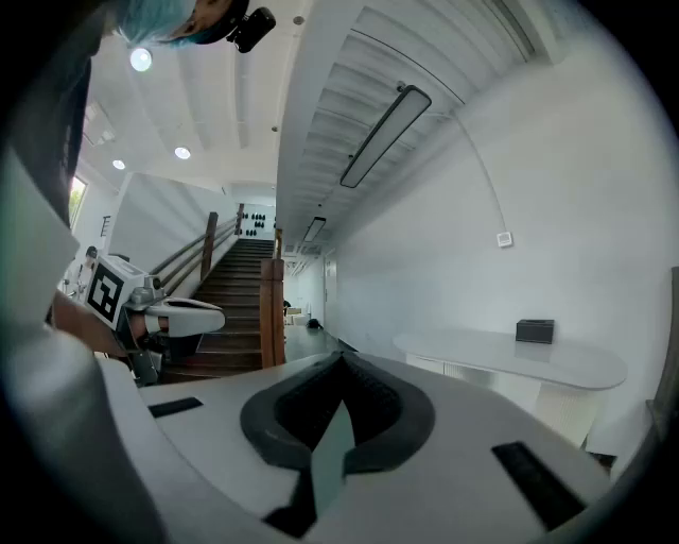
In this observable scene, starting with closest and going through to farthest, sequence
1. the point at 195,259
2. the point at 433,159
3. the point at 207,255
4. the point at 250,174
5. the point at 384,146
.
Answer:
the point at 384,146, the point at 433,159, the point at 195,259, the point at 207,255, the point at 250,174

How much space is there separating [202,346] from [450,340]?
230.9 cm

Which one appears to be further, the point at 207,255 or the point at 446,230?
the point at 207,255

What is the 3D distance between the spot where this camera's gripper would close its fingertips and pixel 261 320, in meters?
1.112

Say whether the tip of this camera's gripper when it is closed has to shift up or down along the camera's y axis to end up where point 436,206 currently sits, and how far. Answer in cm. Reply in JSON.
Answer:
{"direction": "up", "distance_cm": 65.2}

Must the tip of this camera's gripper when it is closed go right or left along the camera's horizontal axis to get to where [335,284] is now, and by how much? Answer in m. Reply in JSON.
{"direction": "left", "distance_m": 0.131}

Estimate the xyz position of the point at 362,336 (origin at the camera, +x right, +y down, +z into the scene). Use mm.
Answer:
(325, 1017, 2441)

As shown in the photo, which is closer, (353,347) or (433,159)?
(433,159)

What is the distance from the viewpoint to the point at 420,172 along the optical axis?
55.97 inches

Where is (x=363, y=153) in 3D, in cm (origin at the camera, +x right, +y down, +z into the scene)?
(19.2, -106.5, 124.0)

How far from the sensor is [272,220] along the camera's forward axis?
18.932ft

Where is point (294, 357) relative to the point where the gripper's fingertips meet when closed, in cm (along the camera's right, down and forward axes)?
(-79.3, 138.2, 235.6)

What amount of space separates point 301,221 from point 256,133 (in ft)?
8.121

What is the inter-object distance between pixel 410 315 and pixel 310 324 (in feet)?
12.827

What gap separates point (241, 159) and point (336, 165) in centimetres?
368.6

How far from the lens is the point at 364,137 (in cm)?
140.6

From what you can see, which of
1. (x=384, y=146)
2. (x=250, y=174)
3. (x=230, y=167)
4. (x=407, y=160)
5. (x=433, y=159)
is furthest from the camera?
(x=250, y=174)

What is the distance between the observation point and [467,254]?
3.364ft

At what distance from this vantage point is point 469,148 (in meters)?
0.899

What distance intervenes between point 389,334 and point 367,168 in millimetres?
1861

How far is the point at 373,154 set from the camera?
48.99 inches

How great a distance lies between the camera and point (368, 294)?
92.09 inches

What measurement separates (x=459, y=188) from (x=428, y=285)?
0.883m

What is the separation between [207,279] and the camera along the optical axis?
7.790 feet

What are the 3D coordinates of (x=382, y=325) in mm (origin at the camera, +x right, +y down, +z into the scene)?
(523, 686, 1976)

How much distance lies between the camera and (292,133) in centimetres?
110.2

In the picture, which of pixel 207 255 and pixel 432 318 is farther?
pixel 207 255
